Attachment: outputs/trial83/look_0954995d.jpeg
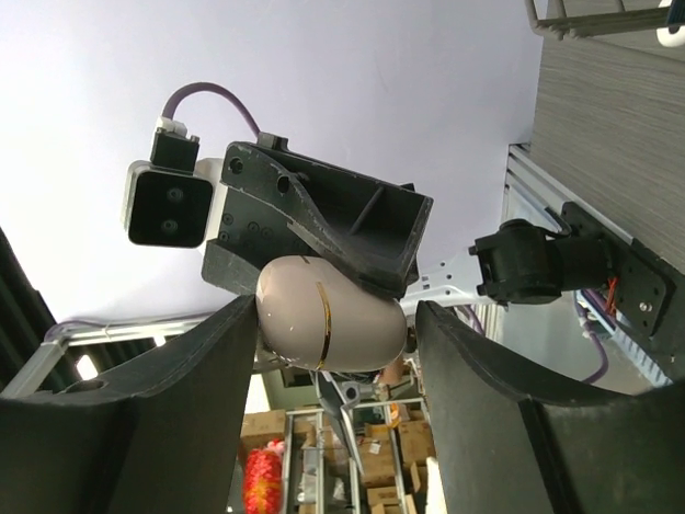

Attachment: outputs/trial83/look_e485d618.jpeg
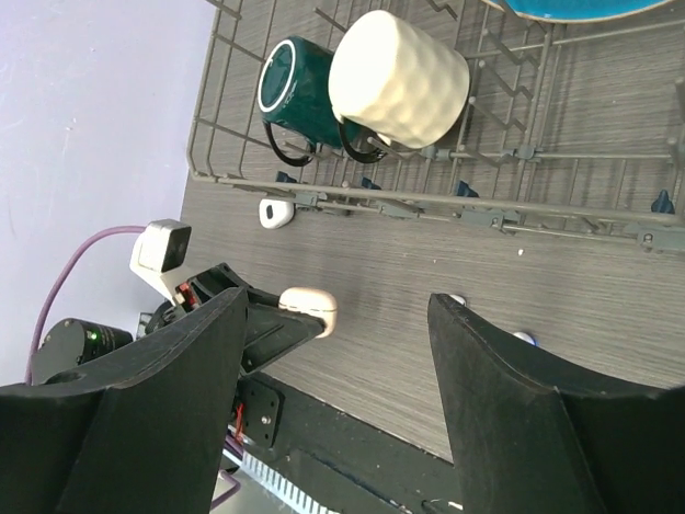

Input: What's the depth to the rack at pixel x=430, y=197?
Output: 0.230 m
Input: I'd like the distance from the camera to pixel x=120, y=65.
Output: 0.701 m
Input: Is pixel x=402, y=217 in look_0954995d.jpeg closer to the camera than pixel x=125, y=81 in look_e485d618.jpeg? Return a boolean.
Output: True
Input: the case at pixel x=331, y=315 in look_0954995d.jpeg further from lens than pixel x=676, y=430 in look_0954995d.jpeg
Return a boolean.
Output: True
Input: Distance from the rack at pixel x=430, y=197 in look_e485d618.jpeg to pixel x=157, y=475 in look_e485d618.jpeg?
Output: 0.186 m
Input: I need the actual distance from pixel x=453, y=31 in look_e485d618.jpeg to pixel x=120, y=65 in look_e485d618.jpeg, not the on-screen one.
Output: 0.563 m
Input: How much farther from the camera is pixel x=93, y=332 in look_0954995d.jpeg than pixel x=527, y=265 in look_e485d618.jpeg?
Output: 0.529 m
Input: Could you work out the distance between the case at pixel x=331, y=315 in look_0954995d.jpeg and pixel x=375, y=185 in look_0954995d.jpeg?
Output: 0.090 m
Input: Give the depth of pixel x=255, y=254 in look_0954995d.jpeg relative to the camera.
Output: 0.214 m
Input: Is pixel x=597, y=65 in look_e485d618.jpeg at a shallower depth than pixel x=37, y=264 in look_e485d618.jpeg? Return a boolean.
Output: True
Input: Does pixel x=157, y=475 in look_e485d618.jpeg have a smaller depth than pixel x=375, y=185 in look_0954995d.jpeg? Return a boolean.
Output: True
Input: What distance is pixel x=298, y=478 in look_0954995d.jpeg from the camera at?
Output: 3.813 m
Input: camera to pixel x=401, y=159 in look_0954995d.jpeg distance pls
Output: 0.745 m
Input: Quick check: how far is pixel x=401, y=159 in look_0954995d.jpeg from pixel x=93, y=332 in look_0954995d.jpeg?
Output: 0.708 m
